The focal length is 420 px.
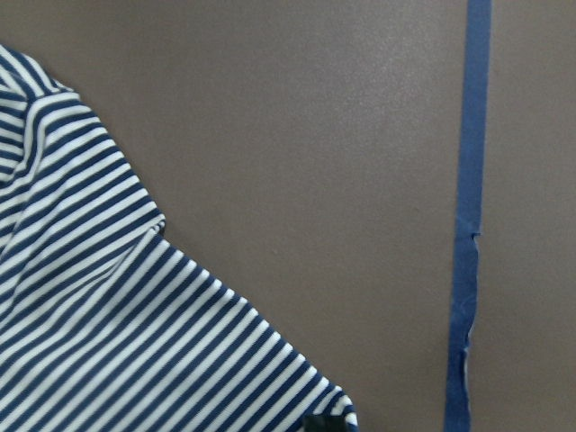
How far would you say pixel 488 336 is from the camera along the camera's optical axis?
0.162 metres

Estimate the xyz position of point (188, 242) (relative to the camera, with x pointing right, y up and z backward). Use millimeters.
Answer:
(-41, -11, -168)

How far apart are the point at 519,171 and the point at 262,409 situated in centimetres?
13.8

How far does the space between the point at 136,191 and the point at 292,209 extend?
2.49 inches

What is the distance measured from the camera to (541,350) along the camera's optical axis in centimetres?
16.1

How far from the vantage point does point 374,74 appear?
0.573ft

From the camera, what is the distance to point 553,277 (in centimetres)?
16.4

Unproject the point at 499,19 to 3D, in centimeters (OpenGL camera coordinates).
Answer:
(8.9, 8.3, -17.6)

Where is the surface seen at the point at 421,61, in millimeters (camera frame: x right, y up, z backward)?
(56, 64, -175)

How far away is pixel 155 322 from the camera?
0.160m

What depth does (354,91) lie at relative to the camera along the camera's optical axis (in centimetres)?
17.4

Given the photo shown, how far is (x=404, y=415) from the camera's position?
15.9 cm

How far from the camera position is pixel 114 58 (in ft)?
0.582

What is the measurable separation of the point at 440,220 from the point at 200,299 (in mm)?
100

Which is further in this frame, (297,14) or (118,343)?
(297,14)

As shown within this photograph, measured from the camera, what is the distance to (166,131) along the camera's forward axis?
174 mm

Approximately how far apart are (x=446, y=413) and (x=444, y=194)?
0.278 ft

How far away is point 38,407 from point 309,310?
0.107 meters

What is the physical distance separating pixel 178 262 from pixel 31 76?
0.094 metres
